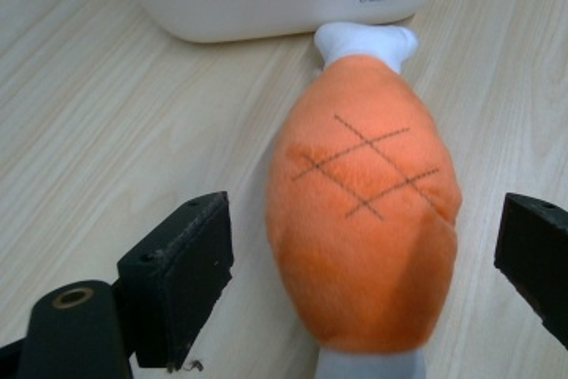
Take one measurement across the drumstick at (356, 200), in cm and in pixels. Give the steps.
True span ~ 7.7 cm
Edges: (267, 200), (461, 200)
Span in pixels = 461 - 267 = 194 px
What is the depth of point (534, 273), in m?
0.081
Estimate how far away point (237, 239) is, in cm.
16.5
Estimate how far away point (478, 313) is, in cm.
15.8
